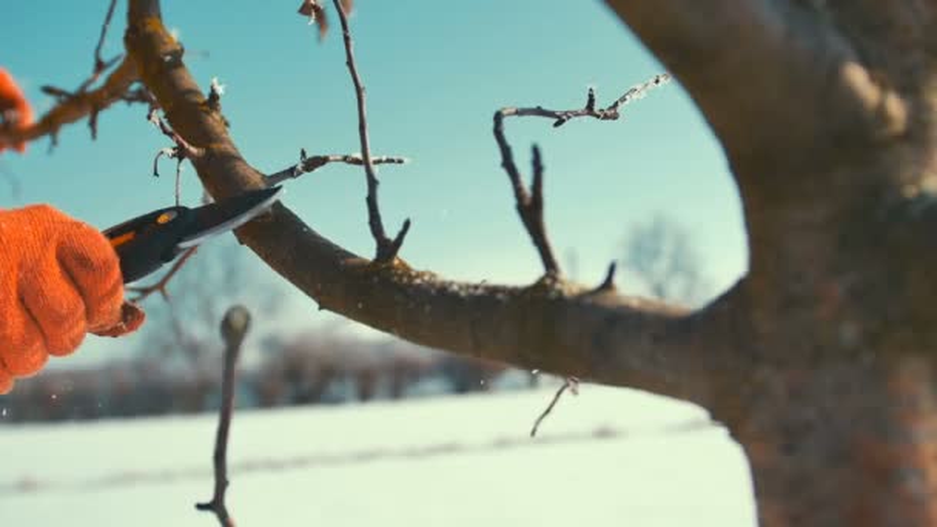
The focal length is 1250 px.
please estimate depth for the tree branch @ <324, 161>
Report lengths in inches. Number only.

33.5

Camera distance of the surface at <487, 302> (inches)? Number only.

23.2

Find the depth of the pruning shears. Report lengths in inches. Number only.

31.1

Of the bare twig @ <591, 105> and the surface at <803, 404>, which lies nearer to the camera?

surface at <803, 404>

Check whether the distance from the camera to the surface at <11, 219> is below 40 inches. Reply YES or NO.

YES.

